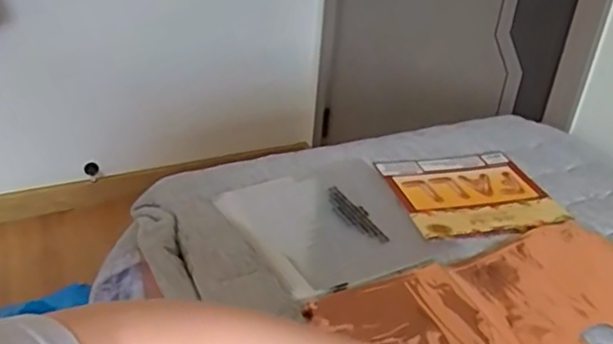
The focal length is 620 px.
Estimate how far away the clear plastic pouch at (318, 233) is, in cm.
68.8
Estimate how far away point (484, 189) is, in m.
0.762
